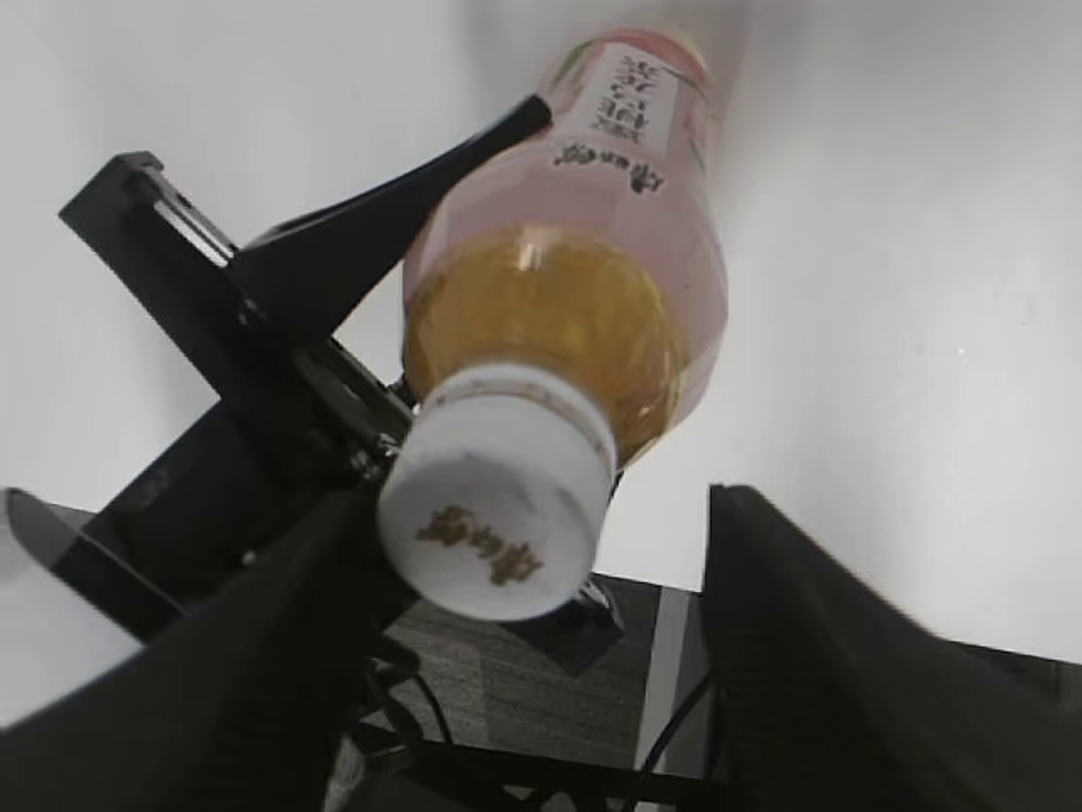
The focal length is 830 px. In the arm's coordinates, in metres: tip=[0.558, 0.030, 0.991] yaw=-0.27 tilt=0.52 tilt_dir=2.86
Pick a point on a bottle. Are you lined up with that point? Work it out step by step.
Bottle: at (565, 274)
Spot straight below the gripper: (537, 549)
Offset right in the image ~ -0.004 m
Offset up in the image ~ 0.037 m
Image right, in the arm's axes = (cos(yaw), sin(yaw)) = (cos(-0.27), sin(-0.27)) = (0.964, -0.267)
Image up, in the arm's axes = (-sin(yaw), cos(yaw)) = (0.267, 0.964)
Move = offset right * image right + offset up * image up = -0.004 * (0.964, -0.267) + 0.037 * (0.267, 0.964) = (0.006, 0.037) m
New position = tip + move = (0.558, 0.030) + (0.006, 0.037) = (0.564, 0.067) m
Length of the move = sqrt(0.006**2 + 0.037**2) = 0.037 m
Lined up (within 0.02 m)? 0.037 >= 0.02, so no
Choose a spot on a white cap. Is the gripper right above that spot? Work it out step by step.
White cap: at (494, 499)
Spot straight below the gripper: (537, 549)
Offset right in the image ~ 0.003 m
Offset up in the image ~ 0.019 m
Image right, in the arm's axes = (cos(yaw), sin(yaw)) = (cos(-0.27), sin(-0.27)) = (0.964, -0.267)
Image up, in the arm's axes = (-sin(yaw), cos(yaw)) = (0.267, 0.964)
Move = offset right * image right + offset up * image up = 0.003 * (0.964, -0.267) + 0.019 * (0.267, 0.964) = (0.008, 0.018) m
New position = tip + move = (0.558, 0.030) + (0.008, 0.018) = (0.566, 0.048) m
Length of the move = sqrt(0.008**2 + 0.018**2) = 0.01970 m
Lined up (within 0.02 m)? 0.01970 < 0.02, so yes
